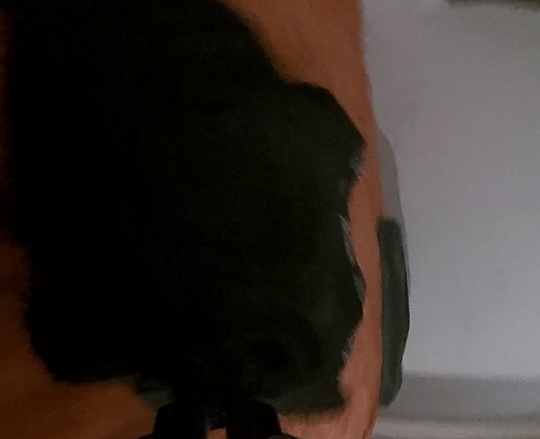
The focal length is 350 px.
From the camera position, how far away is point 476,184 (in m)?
1.095

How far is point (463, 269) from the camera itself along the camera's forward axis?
118.0 centimetres

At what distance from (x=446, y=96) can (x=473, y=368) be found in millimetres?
1077

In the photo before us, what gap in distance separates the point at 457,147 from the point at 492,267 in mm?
454

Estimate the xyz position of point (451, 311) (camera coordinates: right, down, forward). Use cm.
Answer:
(73.1, 32.7, 123.3)

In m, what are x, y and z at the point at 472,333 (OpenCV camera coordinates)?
(0.845, 0.414, 1.215)

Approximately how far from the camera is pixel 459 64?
1.012 meters

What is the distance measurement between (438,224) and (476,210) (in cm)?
16.0

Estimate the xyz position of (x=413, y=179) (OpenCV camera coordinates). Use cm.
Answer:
(51.0, -15.7, 117.8)

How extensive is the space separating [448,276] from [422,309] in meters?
0.173

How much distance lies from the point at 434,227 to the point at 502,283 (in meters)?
0.362

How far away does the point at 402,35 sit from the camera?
1.055m

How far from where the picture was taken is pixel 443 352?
1.280 m

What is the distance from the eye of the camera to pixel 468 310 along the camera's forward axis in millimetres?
1203

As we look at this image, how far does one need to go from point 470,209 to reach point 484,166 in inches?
6.58

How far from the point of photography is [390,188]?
47.84 inches

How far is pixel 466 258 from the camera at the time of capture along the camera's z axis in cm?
116.9

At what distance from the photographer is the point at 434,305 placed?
1254mm
